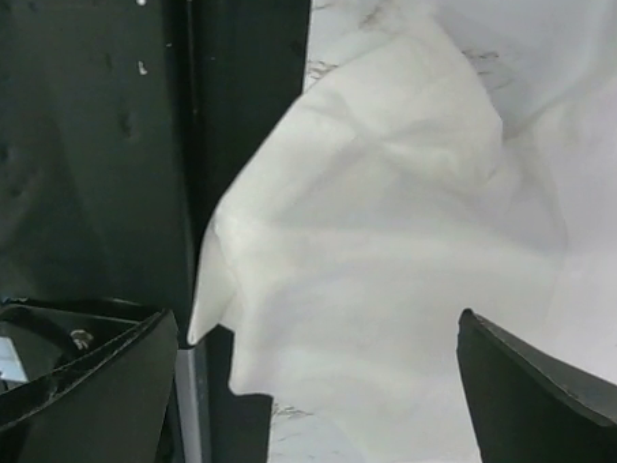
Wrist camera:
The white cloth near (598, 232) lies at roughly 0.18 meters from the camera.
To bring the tool in line with the white cloth near (598, 232), nudge it right.
